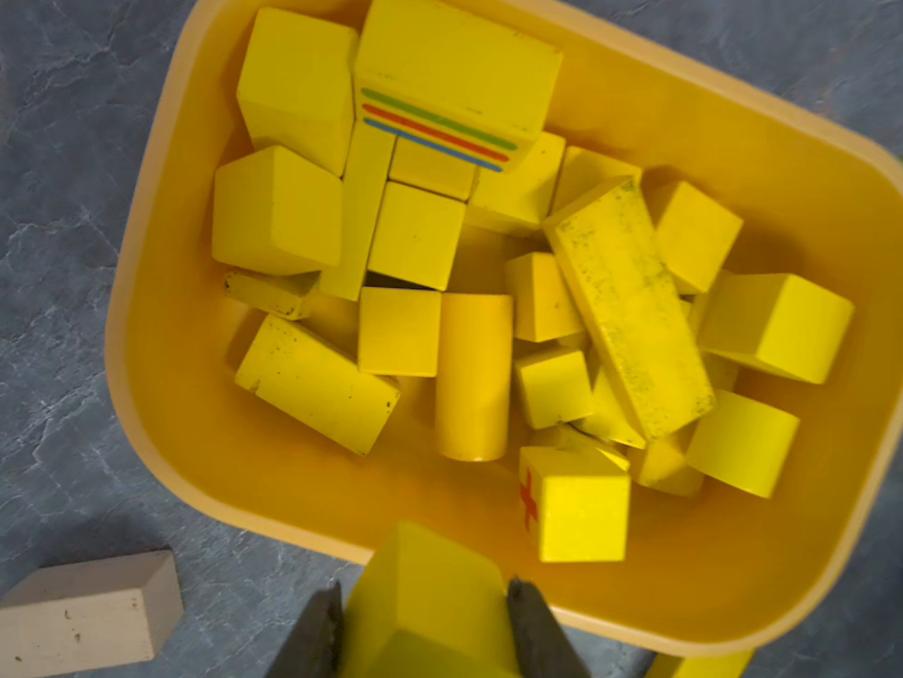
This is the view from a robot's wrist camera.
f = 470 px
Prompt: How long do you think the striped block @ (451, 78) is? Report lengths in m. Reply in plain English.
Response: 0.06 m end to end.

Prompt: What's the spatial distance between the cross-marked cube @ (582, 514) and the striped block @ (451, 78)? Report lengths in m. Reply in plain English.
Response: That's roughly 0.13 m.

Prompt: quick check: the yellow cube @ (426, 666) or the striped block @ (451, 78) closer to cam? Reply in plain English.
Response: It looks like the yellow cube is nearer.

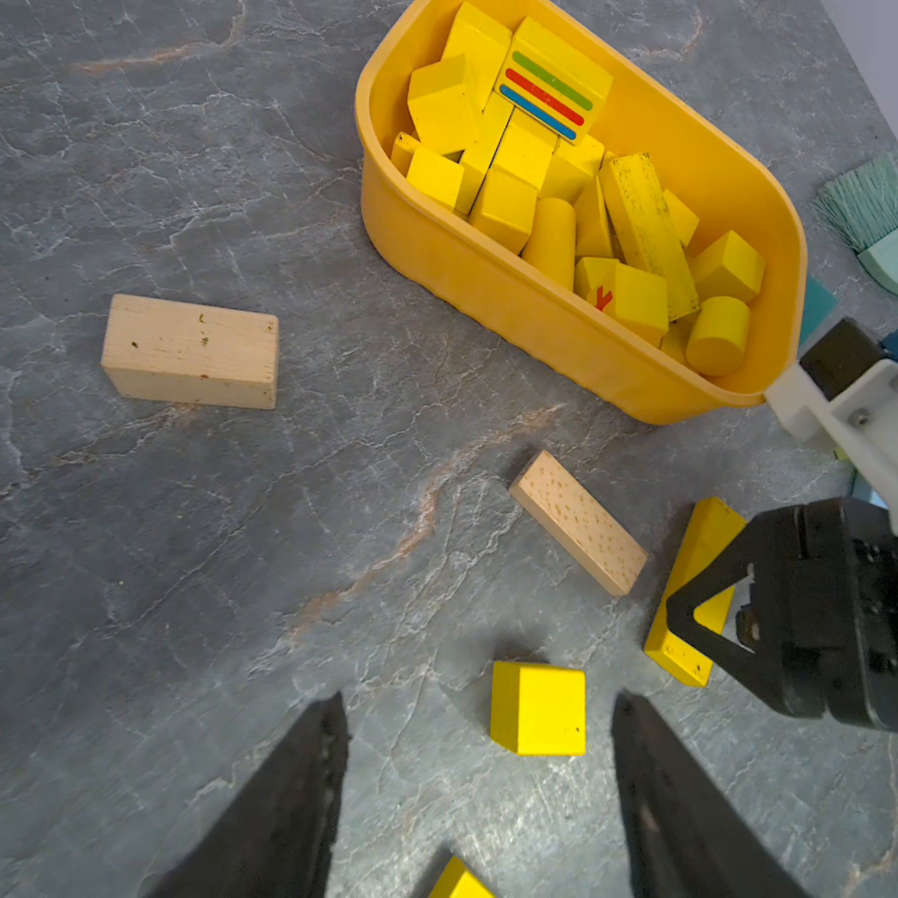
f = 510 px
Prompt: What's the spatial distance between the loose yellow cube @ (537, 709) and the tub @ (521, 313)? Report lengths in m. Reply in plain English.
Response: That's roughly 0.16 m.

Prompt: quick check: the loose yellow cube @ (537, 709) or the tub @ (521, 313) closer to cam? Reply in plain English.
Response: It looks like the loose yellow cube is nearer.

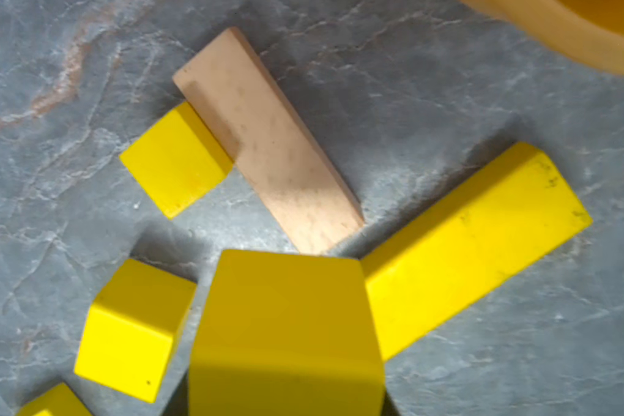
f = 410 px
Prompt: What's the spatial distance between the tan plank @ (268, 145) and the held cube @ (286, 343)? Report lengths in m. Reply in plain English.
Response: That's roughly 0.07 m.

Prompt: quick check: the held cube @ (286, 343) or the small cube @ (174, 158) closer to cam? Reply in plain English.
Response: It looks like the held cube is nearer.

